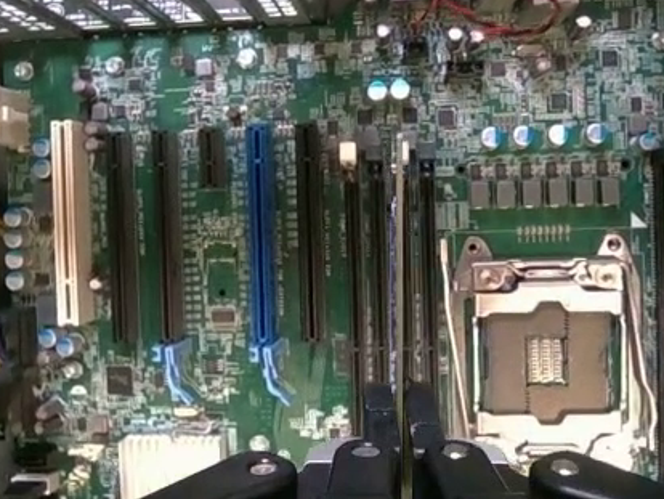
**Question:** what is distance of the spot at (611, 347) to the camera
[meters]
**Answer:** ~0.255 m.

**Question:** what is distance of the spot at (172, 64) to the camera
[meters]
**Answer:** ~0.270 m.

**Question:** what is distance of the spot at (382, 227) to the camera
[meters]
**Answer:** ~0.259 m.

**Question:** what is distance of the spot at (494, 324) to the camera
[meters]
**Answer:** ~0.258 m.

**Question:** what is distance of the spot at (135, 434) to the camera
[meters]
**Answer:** ~0.281 m.

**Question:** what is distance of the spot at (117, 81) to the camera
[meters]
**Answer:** ~0.273 m.

